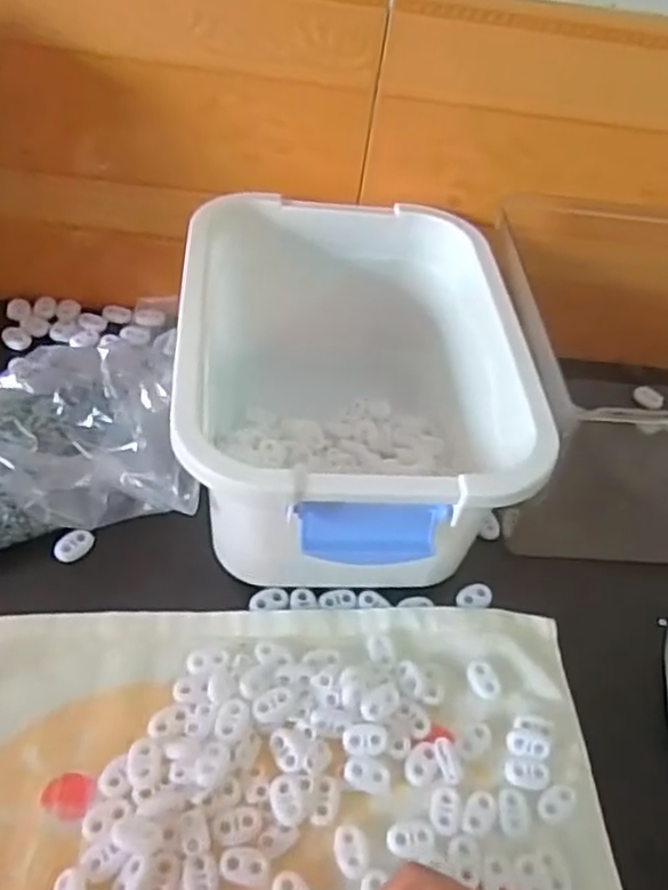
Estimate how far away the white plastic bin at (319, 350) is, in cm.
45.6
